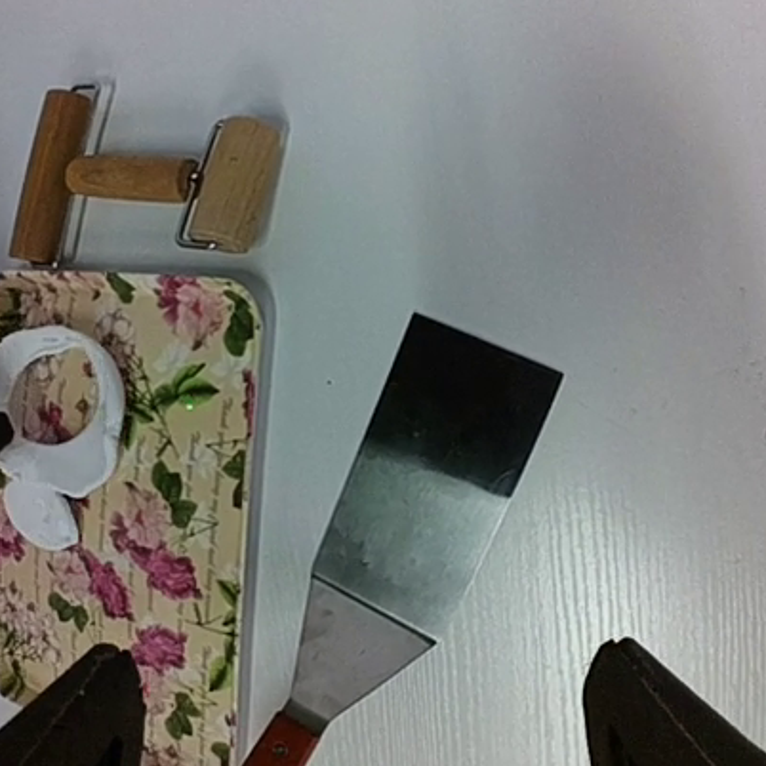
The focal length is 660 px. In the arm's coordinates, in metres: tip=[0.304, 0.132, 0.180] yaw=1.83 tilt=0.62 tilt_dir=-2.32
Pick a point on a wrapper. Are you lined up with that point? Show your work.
Wrapper: at (46, 515)
Where the gripper would land if lowered vertically: (529, 490)
Error right in the image ≈ -0.275 m
Error up in the image ≈ -0.034 m
Image right, in the arm's axes = (cos(yaw), sin(yaw)) = (cos(1.83), sin(1.83)) = (-0.256, 0.967)
Image up, in the arm's axes = (-sin(yaw), cos(yaw)) = (-0.967, -0.256)
Move = error right × image right + error up × image up = -0.275 × (-0.256, 0.967) + (-0.034) × (-0.967, -0.256) = (0.103, -0.257) m
Target = tip + move = (0.304, 0.132) + (0.103, -0.257) = (0.407, -0.125) m
Distance to move = √(0.103² + (-0.257)²) = 0.277 m
Lined up (within 0.02 m)? 0.277 ≥ 0.02, so no
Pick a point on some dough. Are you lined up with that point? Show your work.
Dough: at (107, 414)
Where the gripper would land if lowered vertically: (529, 490)
Error right in the image ≈ -0.221 m
Error up in the image ≈ 0.030 m
Image right, in the arm's axes = (cos(yaw), sin(yaw)) = (cos(1.83), sin(1.83)) = (-0.256, 0.967)
Image up, in the arm's axes = (-sin(yaw), cos(yaw)) = (-0.967, -0.256)
Move = error right × image right + error up × image up = -0.221 × (-0.256, 0.967) + 0.030 × (-0.967, -0.256) = (0.028, -0.221) m
Target = tip + move = (0.304, 0.132) + (0.028, -0.221) = (0.332, -0.089) m
Distance to move = √(0.028² + (-0.221)²) = 0.223 m
Lined up (within 0.02 m)? 0.223 ≥ 0.02, so no
